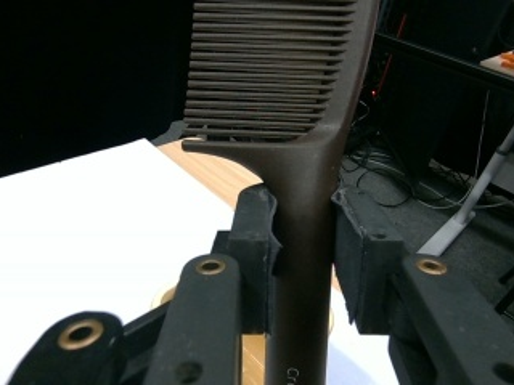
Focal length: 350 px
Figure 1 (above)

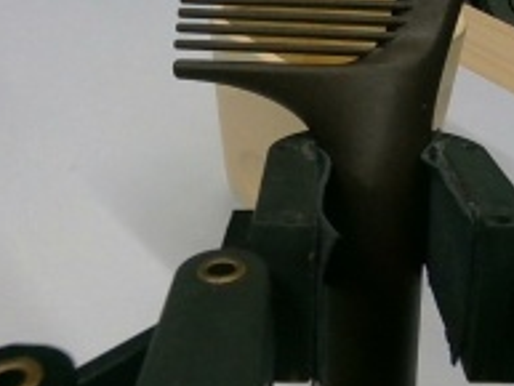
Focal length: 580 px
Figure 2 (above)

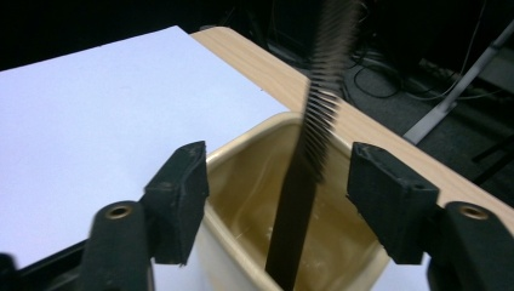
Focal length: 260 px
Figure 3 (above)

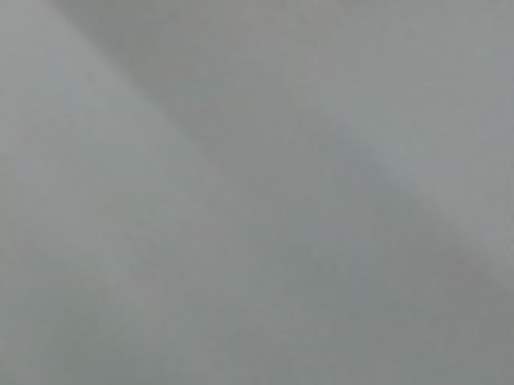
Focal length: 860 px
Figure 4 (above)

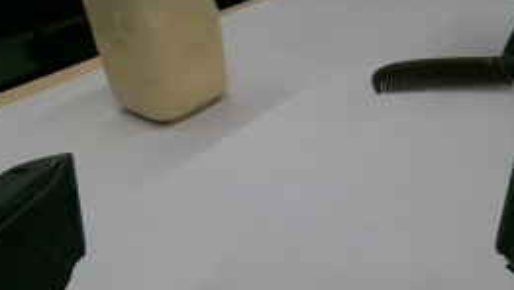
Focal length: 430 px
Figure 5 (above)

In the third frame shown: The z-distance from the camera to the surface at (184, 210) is 2.8 inches.
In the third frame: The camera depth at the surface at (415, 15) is 51.5 inches.
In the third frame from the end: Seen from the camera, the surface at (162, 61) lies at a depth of 13.8 inches.
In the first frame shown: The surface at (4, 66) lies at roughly 29.1 inches from the camera.
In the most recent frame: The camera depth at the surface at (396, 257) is 8.2 inches.
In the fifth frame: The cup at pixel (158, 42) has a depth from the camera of 12.2 inches.
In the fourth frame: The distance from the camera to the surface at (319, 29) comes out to 10.3 inches.
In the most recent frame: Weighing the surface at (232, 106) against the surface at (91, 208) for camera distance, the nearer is the surface at (91, 208).
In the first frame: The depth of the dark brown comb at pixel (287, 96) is 3.6 inches.
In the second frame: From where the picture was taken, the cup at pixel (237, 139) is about 10.0 inches away.
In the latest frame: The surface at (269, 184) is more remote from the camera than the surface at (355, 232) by 1.7 inches.
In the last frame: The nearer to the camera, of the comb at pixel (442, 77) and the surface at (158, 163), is the surface at (158, 163).
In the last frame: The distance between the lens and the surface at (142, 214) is 10.1 inches.
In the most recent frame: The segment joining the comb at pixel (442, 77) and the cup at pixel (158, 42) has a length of 9.4 inches.
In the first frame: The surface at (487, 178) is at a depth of 51.9 inches.
